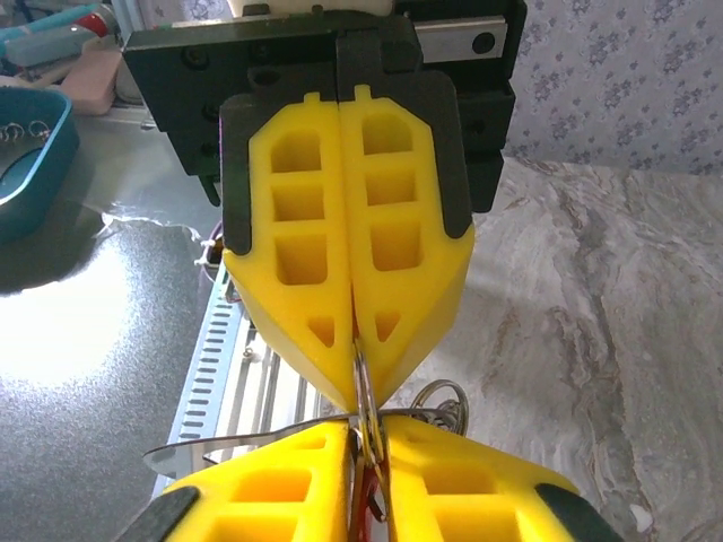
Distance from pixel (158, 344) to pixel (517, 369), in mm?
around 375 millimetres

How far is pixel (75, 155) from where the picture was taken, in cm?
around 61 centimetres

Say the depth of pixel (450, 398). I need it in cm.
around 44 centimetres

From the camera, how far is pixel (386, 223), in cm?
around 9 centimetres

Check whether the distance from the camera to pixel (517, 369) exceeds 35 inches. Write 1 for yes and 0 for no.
0

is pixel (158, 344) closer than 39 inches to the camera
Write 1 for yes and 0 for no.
1

